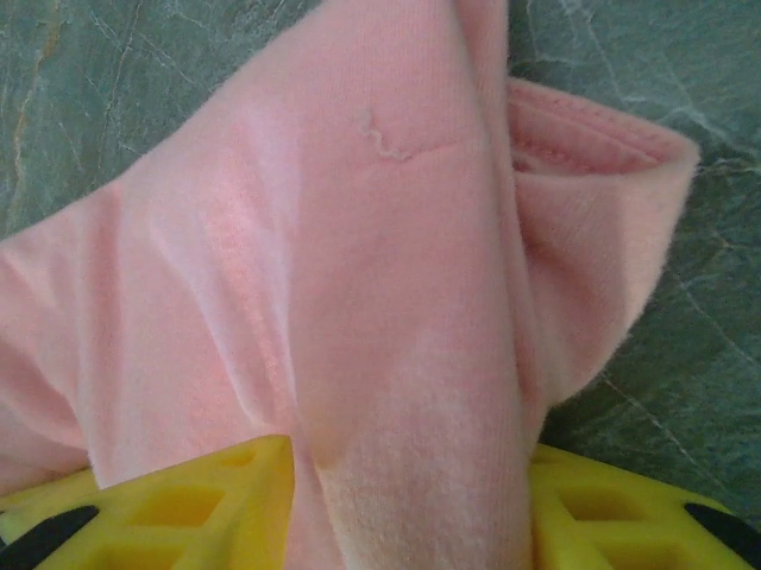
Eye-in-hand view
- Within 2 centimeters, is the end effector aimed at the pink cloth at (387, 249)? Return a boolean.
= False
- How far away does the pink cloth sit from the point where this was shot? (Unit: cm) No need to be exact. Leave out the unit.
= 8
